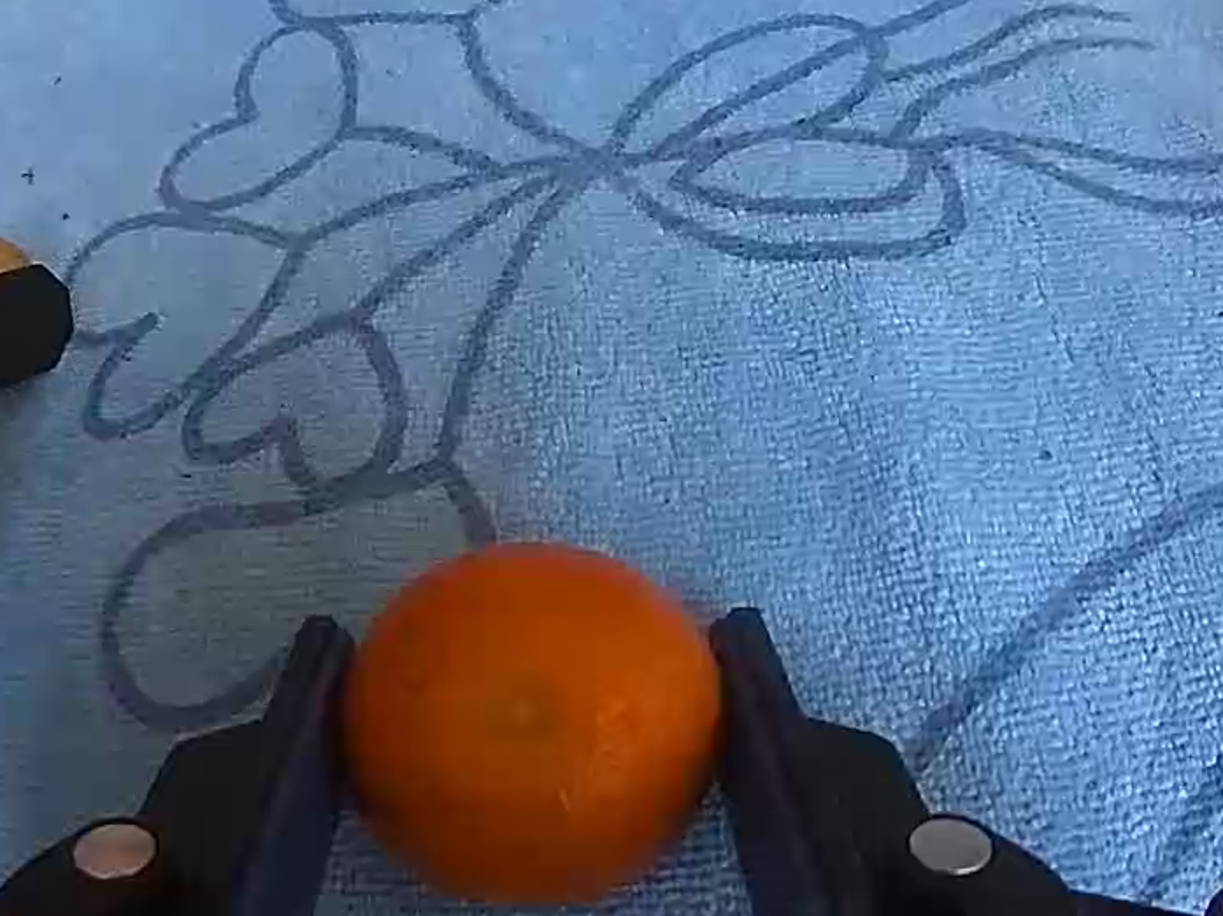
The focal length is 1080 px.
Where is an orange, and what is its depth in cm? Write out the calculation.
Position in the image: (536, 695)
Endpoints: (344, 722), (716, 722)
Apparent size = 716 − 344 = 372 px
True size ≈ 3.6 cm
Distance from the camera = focal length × true size / apparent size = 1080 × 3.6 / 372 = 10.5 cm
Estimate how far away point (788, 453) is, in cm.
14.1
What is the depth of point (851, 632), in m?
0.12
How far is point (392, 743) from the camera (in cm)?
9.8
